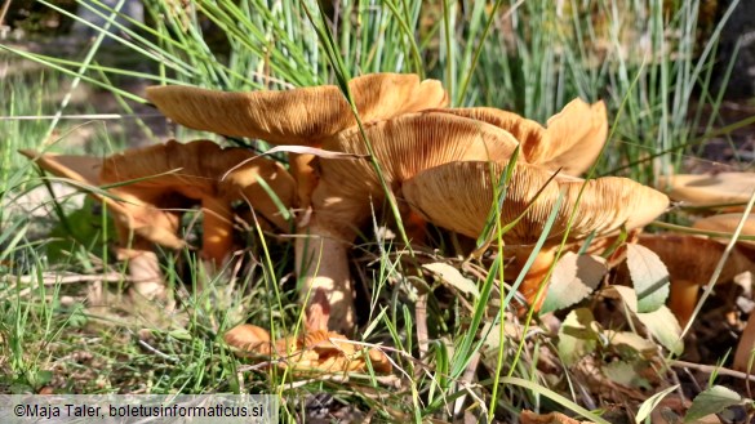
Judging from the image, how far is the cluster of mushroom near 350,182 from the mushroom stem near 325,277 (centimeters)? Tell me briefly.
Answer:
About 3.9 cm, straight-line.
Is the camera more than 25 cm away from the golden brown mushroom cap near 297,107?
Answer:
Yes.
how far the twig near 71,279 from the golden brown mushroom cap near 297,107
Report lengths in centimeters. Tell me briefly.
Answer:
roughly 11.7 cm
